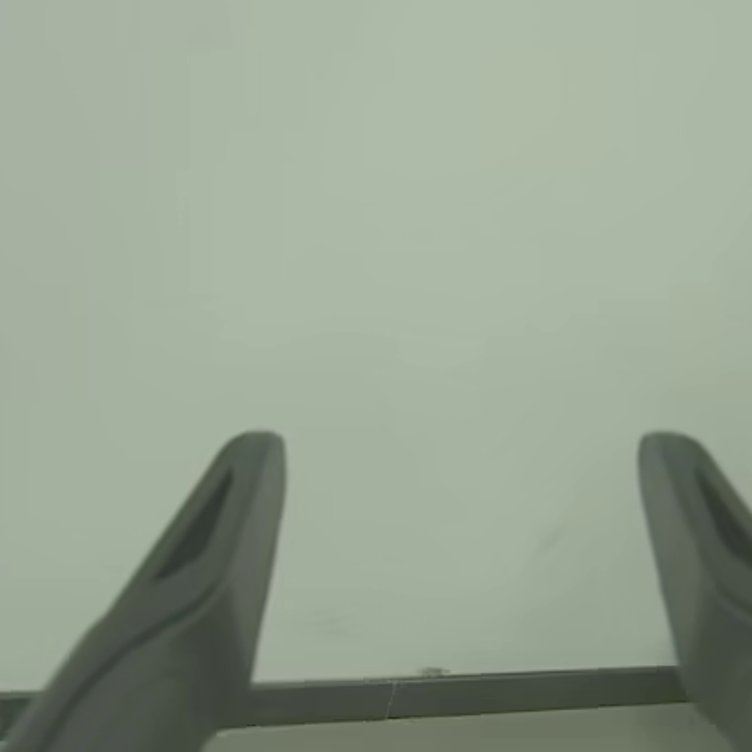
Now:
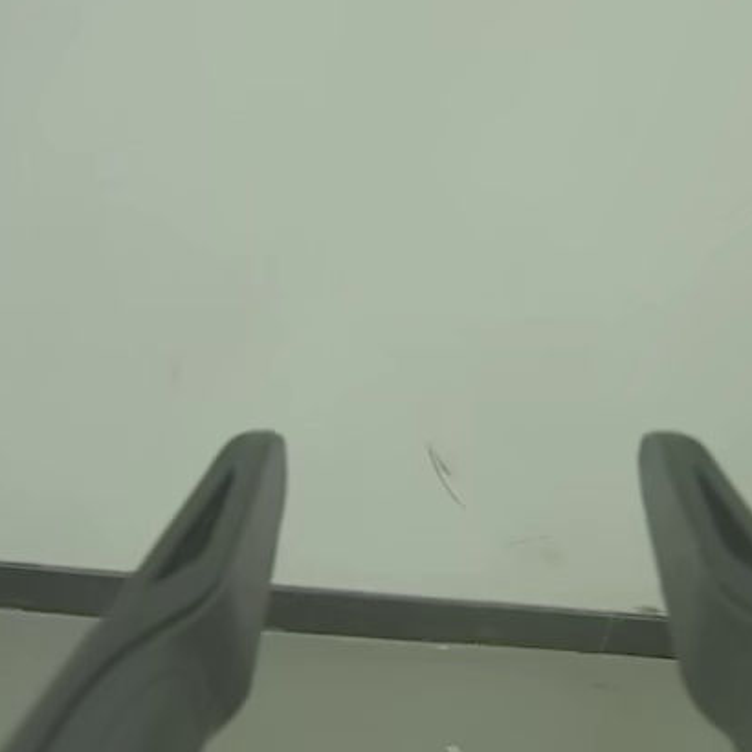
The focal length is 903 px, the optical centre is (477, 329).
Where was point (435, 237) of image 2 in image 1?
[178, 319]
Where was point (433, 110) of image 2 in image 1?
[166, 188]
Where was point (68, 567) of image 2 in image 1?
out of view
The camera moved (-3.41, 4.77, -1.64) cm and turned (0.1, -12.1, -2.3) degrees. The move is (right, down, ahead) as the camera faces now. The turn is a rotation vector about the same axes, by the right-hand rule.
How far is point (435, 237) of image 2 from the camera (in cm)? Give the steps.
In image 1: (178, 319)
Lens distortion: small
Corrected for the turn = (178, 319) rotated by (-0.1, 12.1, 2.3) degrees = (379, 313)
Shift in y = 313 − 237 = 76 px
Pixels from centre = 313 − 329 = -16 px
Depth = (focal length × move down − pixels from centre × move ahead) / shift = (903 × 4.77 − (-16) × (-1.64)) / 76 = (4307.31 − 26.24) / 76 = 4281.07 / 76 = 56.3 cm
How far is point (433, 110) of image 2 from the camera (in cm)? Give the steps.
In image 1: (166, 188)
Lens distortion: small
Corrected for the turn = (166, 188) rotated by (-0.1, 12.1, 2.3) degrees = (373, 188)
Shift in y = 188 − 110 = 78 px
Pixels from centre = 188 − 329 = -141 px
Depth = (focal length × move down − pixels from centre × move ahead) / shift = (903 × 4.77 − (-141) × (-1.64)) / 78 = (4307.31 − 231.24) / 78 = 4076.07 / 78 = 52.3 cm
